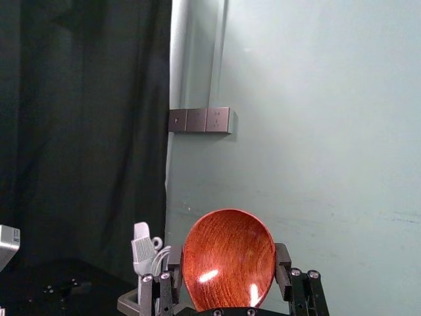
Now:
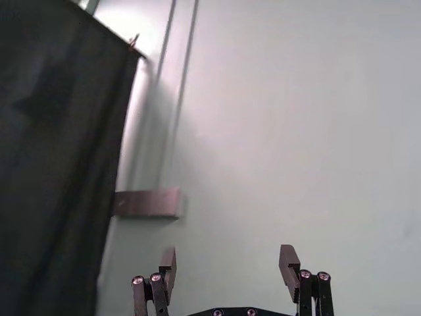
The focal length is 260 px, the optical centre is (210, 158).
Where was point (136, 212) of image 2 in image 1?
[191, 129]
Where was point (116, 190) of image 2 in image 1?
[170, 108]
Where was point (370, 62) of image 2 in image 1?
out of view
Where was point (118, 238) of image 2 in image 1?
[176, 150]
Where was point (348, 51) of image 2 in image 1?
out of view
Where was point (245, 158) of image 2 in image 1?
[294, 76]
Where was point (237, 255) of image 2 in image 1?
[283, 166]
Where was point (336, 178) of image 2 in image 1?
[388, 97]
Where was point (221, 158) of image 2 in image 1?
[270, 76]
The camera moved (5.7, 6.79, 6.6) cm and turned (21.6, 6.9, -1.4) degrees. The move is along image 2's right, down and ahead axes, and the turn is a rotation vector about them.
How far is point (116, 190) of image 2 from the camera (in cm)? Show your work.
In image 1: (170, 108)
Lens distortion: small
Without the rotation = (170, 108) rotated by (-21.6, -6.9, 1.4) degrees = (137, 206)
Parallax in x = 137 - 116 = 21 px
Pixels from centre = 137 - 210 = -73 px
Depth = (focal length * move right - pixels from centre * move ahead) / parallax = (260 * 5.7 - (-73) * 6.6) / 21 = (1482 - (-481.8)) / 21 = 1963.8 / 21 = 93.5 cm
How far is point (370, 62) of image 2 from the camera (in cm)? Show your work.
In image 1: out of view, so can't triangulate
Depth: about 75.4 cm
